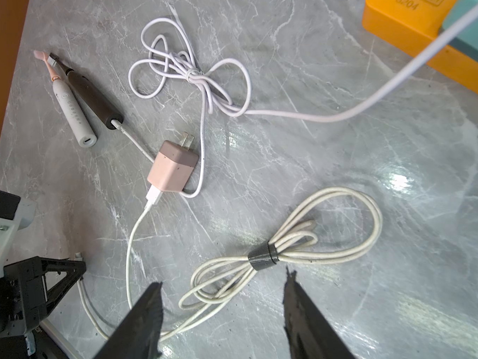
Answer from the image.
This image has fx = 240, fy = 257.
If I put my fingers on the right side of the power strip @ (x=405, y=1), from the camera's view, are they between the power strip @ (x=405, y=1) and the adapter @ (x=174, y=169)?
no
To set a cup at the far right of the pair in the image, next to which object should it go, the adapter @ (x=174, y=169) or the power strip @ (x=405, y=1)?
the power strip
